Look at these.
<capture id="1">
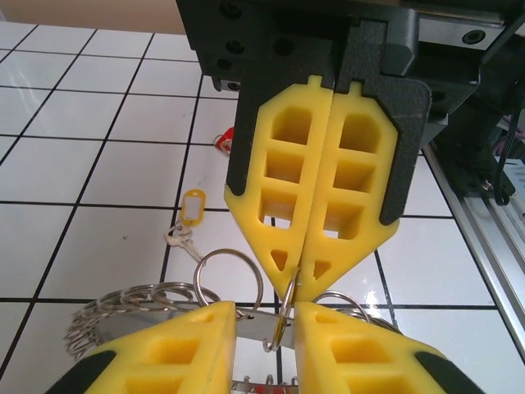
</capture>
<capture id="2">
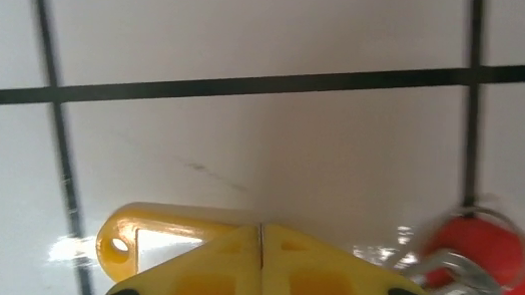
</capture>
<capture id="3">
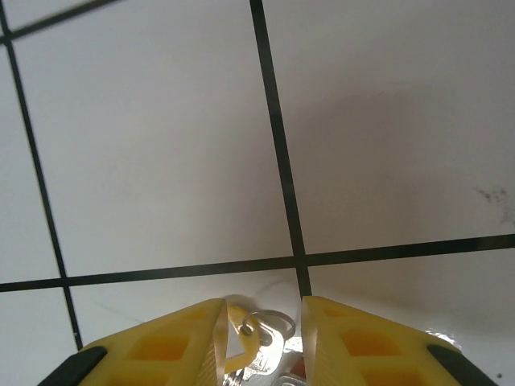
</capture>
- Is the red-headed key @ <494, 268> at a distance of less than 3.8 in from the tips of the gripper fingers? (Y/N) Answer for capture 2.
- Y
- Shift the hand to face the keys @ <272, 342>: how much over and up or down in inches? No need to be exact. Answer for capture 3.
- 0 in to the right and 1 in down in the gripper's own frame.
